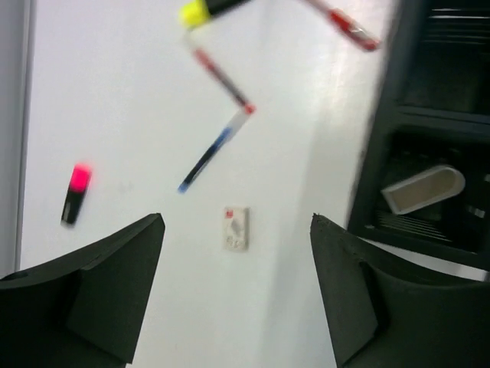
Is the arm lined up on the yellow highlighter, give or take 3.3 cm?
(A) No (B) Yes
A
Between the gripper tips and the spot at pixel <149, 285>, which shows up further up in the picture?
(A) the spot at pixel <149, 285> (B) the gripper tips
B
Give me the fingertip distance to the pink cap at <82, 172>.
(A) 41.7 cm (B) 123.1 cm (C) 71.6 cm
A
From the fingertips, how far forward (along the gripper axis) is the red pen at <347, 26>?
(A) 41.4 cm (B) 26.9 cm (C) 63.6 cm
B
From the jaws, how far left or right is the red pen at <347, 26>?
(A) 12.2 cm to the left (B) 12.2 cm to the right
B
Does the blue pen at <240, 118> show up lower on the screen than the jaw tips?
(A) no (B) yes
A
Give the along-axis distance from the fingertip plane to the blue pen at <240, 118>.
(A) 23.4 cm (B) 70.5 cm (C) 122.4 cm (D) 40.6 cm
A
